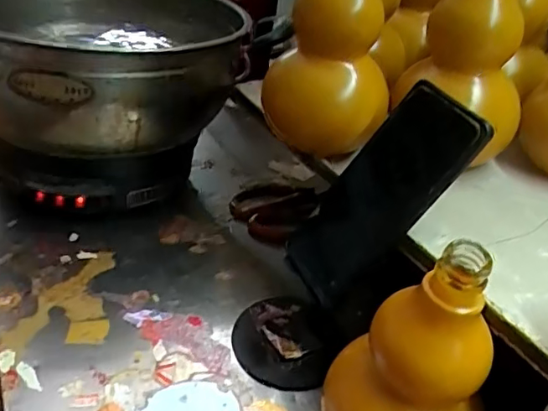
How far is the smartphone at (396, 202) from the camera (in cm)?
39.2
